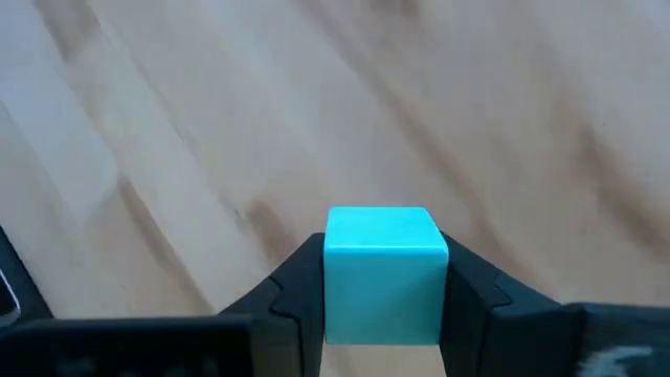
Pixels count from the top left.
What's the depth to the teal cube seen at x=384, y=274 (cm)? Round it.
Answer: About 8 centimeters.
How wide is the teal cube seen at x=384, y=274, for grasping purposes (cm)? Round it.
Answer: About 3 centimeters.
